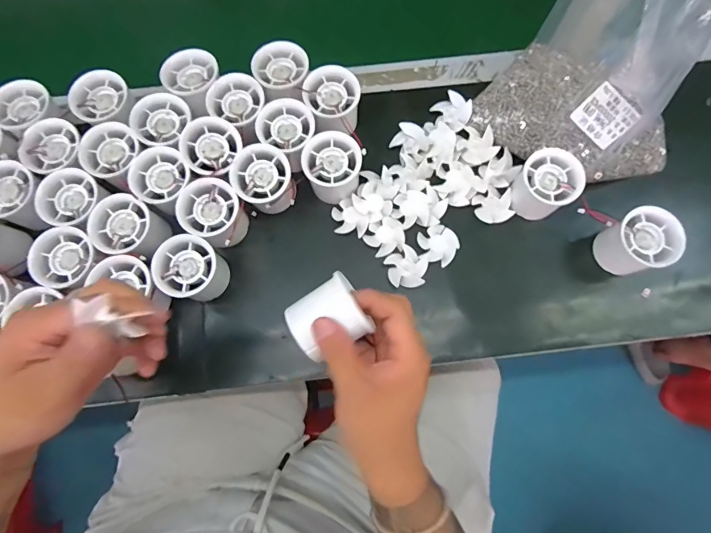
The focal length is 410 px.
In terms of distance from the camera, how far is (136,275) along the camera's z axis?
0.373 metres

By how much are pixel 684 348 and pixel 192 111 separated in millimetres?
1219

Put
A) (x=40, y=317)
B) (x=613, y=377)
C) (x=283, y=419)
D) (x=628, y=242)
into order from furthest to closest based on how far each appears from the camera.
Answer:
1. (x=613, y=377)
2. (x=283, y=419)
3. (x=628, y=242)
4. (x=40, y=317)

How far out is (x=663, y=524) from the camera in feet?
3.724

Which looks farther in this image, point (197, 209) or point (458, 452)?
point (458, 452)

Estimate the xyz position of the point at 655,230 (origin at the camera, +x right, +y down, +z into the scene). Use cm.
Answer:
(27.9, -3.4, 37.5)

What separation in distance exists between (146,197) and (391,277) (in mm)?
245

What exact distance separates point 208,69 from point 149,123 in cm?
8.1

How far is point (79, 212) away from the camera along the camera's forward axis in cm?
38.6

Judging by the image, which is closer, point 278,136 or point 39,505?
point 278,136

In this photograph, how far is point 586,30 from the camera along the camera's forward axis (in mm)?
397

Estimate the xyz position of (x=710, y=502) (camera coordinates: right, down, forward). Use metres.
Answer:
(0.971, 0.644, 1.101)

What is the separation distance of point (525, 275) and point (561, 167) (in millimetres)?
116

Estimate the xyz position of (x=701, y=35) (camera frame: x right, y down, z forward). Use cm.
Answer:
(26.0, -17.3, 30.2)

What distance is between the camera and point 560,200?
383mm

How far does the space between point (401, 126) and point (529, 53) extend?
161 millimetres

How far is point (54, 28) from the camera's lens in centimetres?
113.1

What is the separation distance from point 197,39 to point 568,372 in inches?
66.07

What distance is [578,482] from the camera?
1234mm

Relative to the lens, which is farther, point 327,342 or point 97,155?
point 97,155

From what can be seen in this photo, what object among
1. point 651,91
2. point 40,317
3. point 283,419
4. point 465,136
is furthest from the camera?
point 283,419

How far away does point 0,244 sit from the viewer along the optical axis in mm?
405

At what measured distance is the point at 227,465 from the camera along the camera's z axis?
1.503ft
